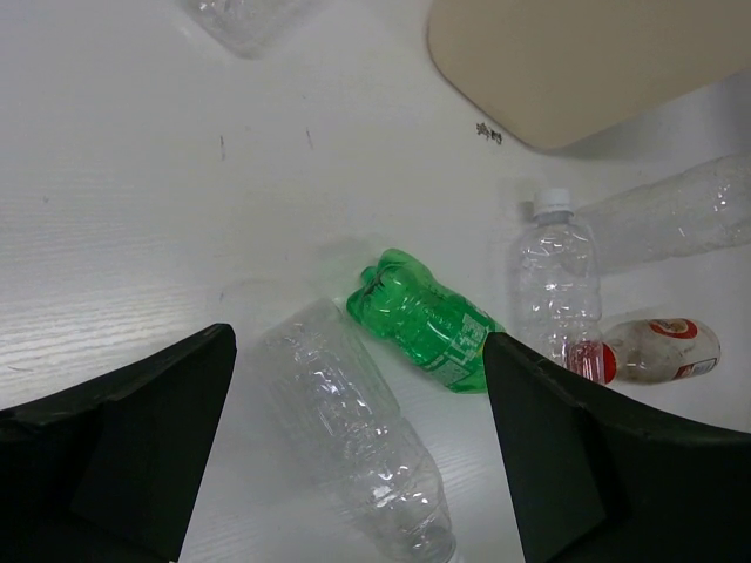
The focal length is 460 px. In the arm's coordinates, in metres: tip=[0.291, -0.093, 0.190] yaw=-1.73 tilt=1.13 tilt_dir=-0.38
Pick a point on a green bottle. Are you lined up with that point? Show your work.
Green bottle: pixel (403, 305)
Where the gripper would land if lowered straight down: (255, 357)
Offset right in the image ≈ 0.085 m
Offset up in the image ≈ 0.034 m
Image right, in the arm's axes = (cos(yaw), sin(yaw)) = (cos(-1.73), sin(-1.73)) = (-0.159, -0.987)
Image up, in the arm's axes = (-sin(yaw), cos(yaw)) = (0.987, -0.159)
Move = offset right × image right + offset up × image up = 0.085 × (-0.159, -0.987) + 0.034 × (0.987, -0.159) = (0.020, -0.089) m
Goal = tip + move = (0.291, -0.093) + (0.020, -0.089) = (0.311, -0.182) m
Distance to move = √(0.020² + (-0.089)²) = 0.091 m
Lined up (within 0.02 m)? 0.091 ≥ 0.02, so no
